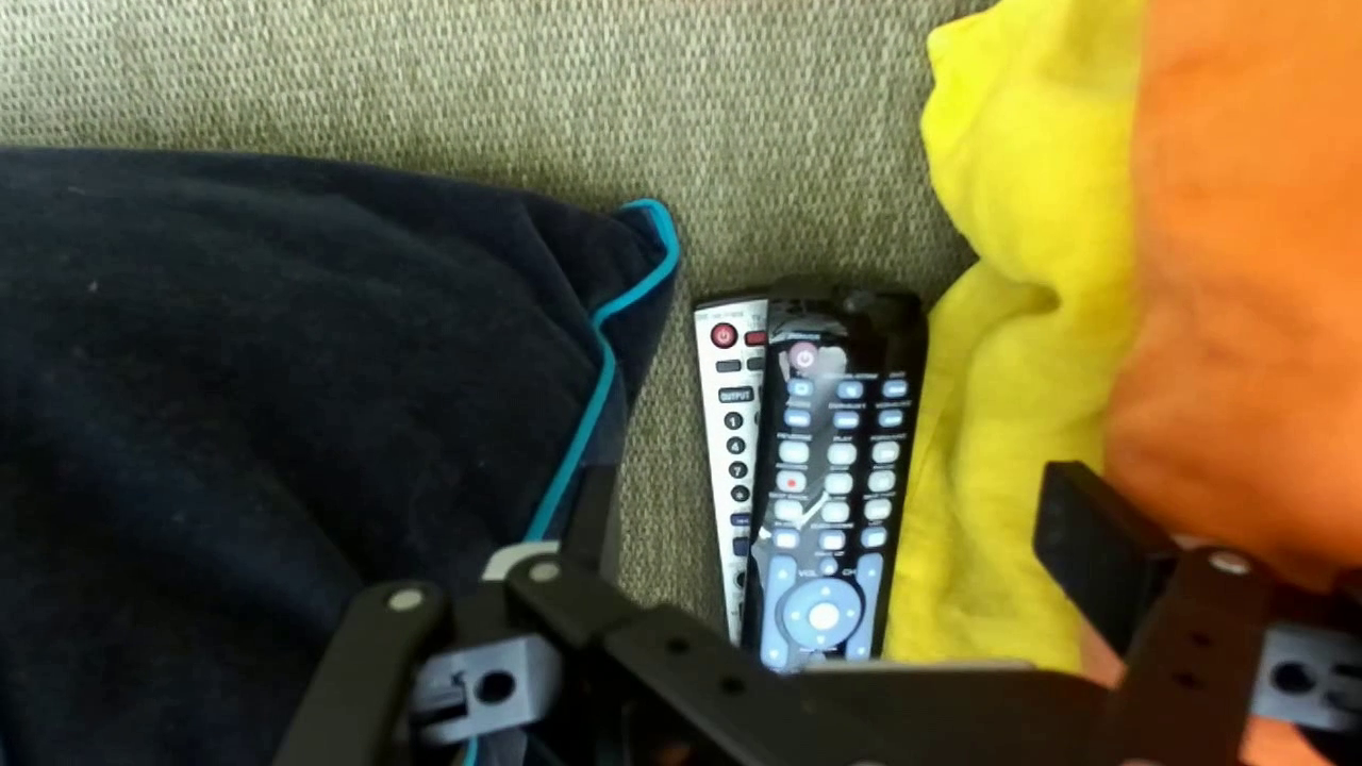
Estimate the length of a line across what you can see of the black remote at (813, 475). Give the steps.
Physical size ≈ 4.7 cm
Edge pixels: (755, 471), (906, 483)
Apparent size = √((906 − 755)² + (483 − 471)²) = 151 px
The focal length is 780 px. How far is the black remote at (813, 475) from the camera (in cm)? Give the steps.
Distance from the camera = focal length × physical size / apparent size = 780 × 4.7 / 151 = 24.3 cm
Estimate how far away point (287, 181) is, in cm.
19.4
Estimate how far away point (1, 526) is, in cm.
10.3
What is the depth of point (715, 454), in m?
0.269
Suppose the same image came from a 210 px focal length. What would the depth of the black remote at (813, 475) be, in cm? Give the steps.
Distance from the camera = focal length × physical size / apparent size = 210 × 4.7 / 151 = 6.5 cm
